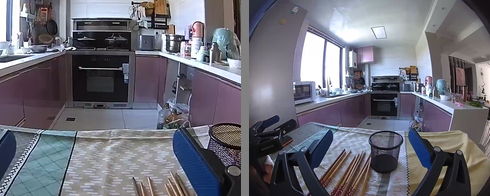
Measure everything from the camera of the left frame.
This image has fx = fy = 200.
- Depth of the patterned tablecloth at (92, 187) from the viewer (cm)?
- Around 29.2 cm.
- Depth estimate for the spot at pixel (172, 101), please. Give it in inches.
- Around 80.9 in.
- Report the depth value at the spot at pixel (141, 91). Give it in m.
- Around 2.630 m.
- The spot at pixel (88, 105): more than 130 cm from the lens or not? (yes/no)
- Yes.
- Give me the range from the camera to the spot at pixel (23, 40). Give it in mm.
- Around 2135 mm.
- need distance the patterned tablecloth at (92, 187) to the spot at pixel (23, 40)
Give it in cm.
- Around 233.9 cm.
